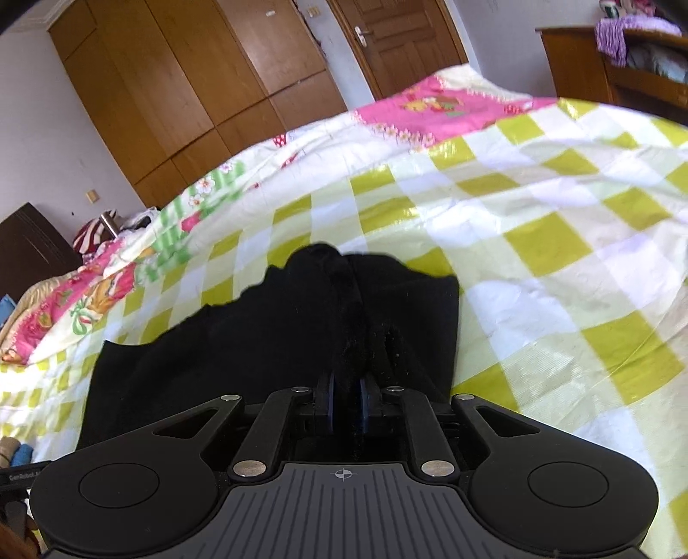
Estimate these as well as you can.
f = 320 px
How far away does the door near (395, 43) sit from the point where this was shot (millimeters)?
That's 1956 mm.
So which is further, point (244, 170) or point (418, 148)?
I think point (244, 170).
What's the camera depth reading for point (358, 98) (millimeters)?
Point (358, 98) sits about 2251 mm away.
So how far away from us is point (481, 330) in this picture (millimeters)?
Close to 178 mm.
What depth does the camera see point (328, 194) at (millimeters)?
The depth is 409 mm.
